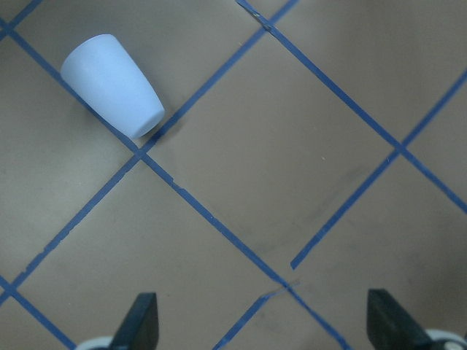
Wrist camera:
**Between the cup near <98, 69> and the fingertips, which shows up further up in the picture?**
the cup near <98, 69>

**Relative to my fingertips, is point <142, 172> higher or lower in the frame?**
higher

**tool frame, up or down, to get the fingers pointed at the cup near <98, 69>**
up

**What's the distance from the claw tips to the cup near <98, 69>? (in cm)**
31.0

